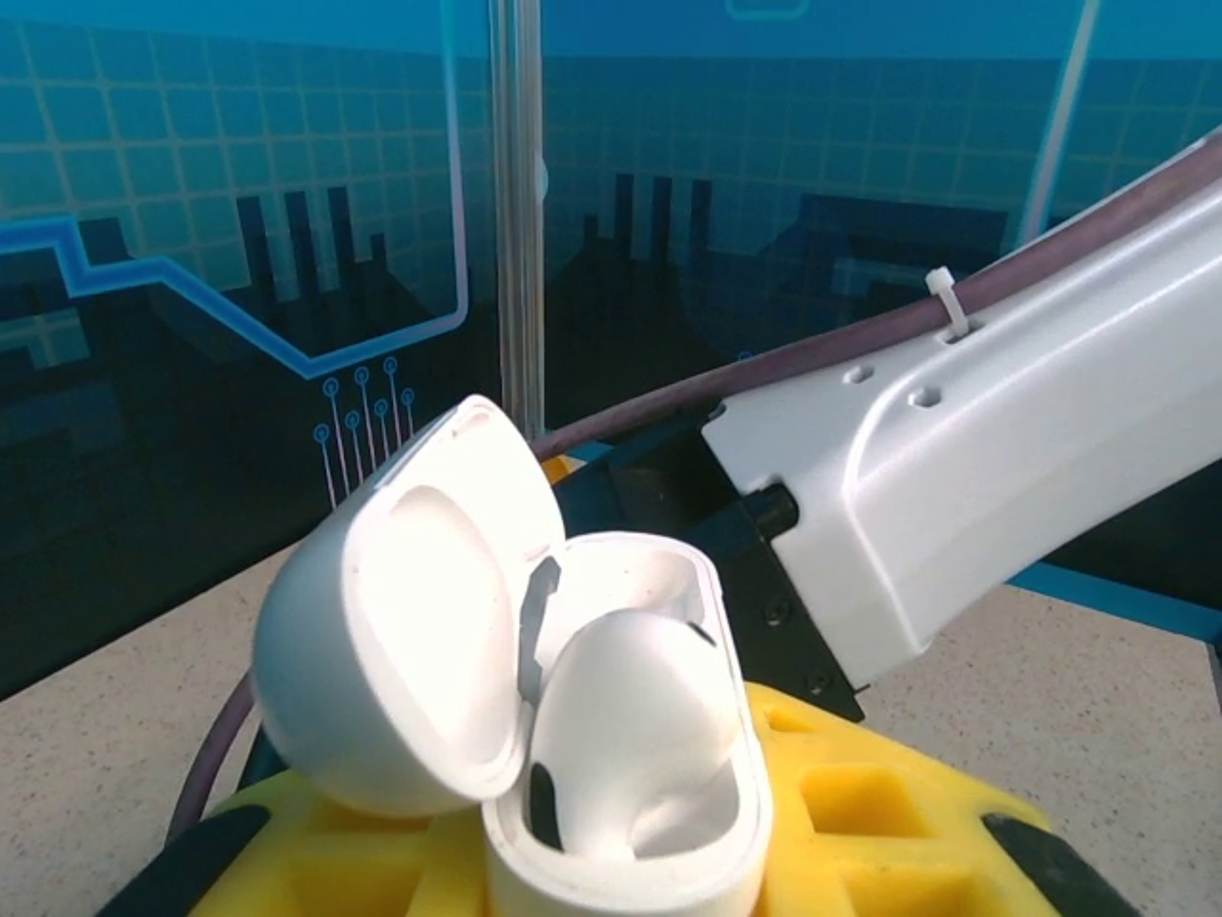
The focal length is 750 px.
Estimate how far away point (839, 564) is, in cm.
14.5
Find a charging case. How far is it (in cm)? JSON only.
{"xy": [409, 619], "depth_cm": 6.1}
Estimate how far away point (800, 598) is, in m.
0.148
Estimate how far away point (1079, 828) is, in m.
0.418
